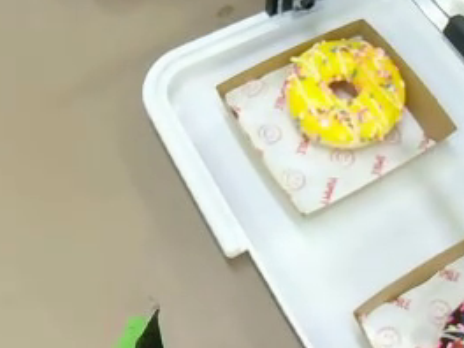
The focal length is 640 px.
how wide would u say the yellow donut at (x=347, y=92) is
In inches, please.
It measures about 3.6 inches.
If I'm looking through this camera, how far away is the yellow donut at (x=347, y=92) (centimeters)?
About 51.1 centimeters.
